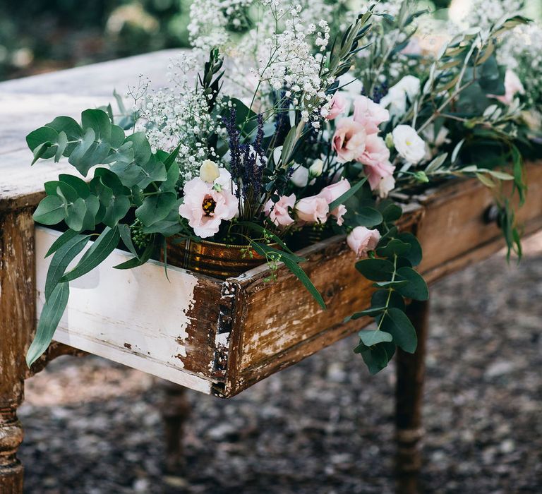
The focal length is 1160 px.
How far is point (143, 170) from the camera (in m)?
1.534
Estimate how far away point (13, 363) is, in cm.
174.7
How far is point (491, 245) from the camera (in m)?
2.373
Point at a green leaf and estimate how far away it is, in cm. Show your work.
Pixel: (49, 322)
Opposite edges: (29, 366), (65, 283)
Size in the image = sqrt((65 - 29)^2 + (366 - 283)^2) = 90 px
Actual size ≈ 12.6 cm
Depth = focal length * actual size / size in the image = 1160 * 12.6 / 90 = 162.4 cm
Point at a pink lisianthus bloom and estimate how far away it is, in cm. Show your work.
Pixel: (207, 207)
Opposite edges: (183, 190), (231, 219)
Size in the image = sqrt((231 - 183)^2 + (219 - 190)^2) = 56 px
Actual size ≈ 7.5 cm
Depth = focal length * actual size / size in the image = 1160 * 7.5 / 56 = 155.4 cm
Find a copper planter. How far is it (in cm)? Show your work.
Pixel: (213, 257)
Opposite edges: (167, 253), (264, 262)
Size in the image = sqrt((264 - 167)^2 + (262 - 253)^2) = 97 px
Actual size ≈ 13.6 cm
Depth = focal length * actual size / size in the image = 1160 * 13.6 / 97 = 162.6 cm
